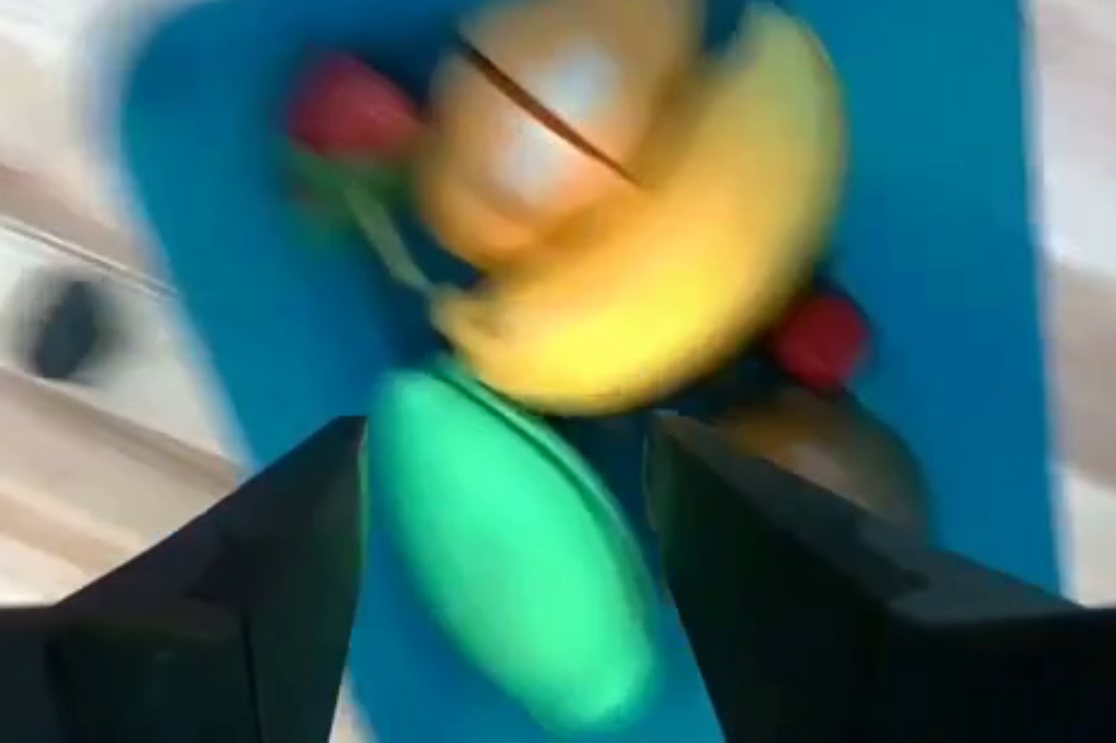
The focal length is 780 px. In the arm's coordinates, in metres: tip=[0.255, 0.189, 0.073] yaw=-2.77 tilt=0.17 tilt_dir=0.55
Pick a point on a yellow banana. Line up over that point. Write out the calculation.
Yellow banana: at (693, 260)
Where the gripper would land: (539, 313)
Gap right in the picture ≈ 0.027 m
Gap up in the picture ≈ 0.012 m
Picture right, in the arm's axes = (cos(yaw), sin(yaw)) = (cos(-2.77), sin(-2.77)) = (-0.932, -0.363)
Picture up, in the arm's axes = (-sin(yaw), cos(yaw)) = (0.363, -0.932)
Move = gap right × picture right + gap up × picture up = 0.027 × (-0.932, -0.363) + 0.012 × (0.363, -0.932) = (-0.021, -0.021) m
Goal = tip + move = (0.255, 0.189) + (-0.021, -0.021) = (0.234, 0.168) m
Distance to move = √((-0.021)² + (-0.021)²) = 0.030 m
Lined up before the move (within 0.02 m)? 0.030 ≥ 0.02, so no
